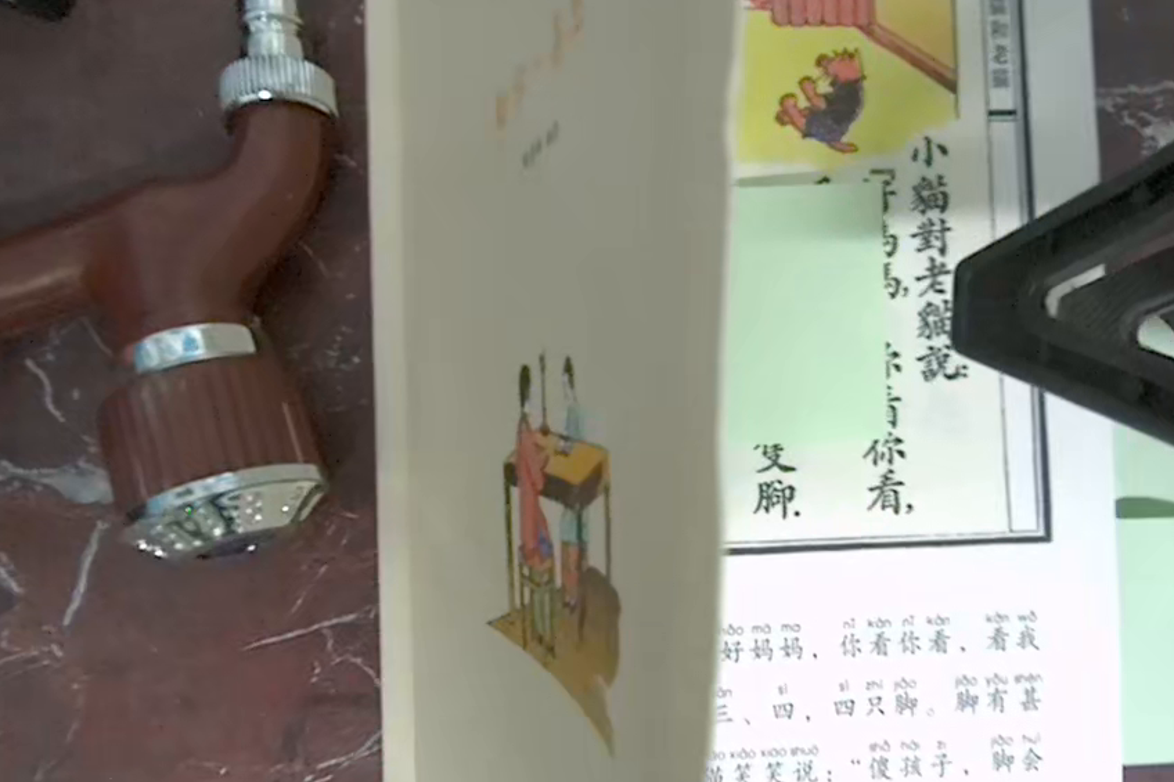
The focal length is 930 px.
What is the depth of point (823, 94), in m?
0.214
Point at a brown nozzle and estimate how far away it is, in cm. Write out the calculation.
Position in the image: (155, 263)
Endpoints: (69, 218), (285, 528)
Size in the image = sqrt((285 - 69)^2 + (528 - 218)^2) = 378 px
Physical size ≈ 6.9 cm
Distance = focal length * physical size / size in the image = 930 * 6.9 / 378 = 17.0 cm
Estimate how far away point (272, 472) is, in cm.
17.1
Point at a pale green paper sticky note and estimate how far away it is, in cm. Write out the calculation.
Position in the image: (800, 316)
Endpoints: (804, 183), (804, 454)
Size in the image = 454 - 183 = 271 px
Physical size ≈ 5.8 cm
Distance = focal length * physical size / size in the image = 930 * 5.8 / 271 = 19.9 cm
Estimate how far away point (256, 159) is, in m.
0.187
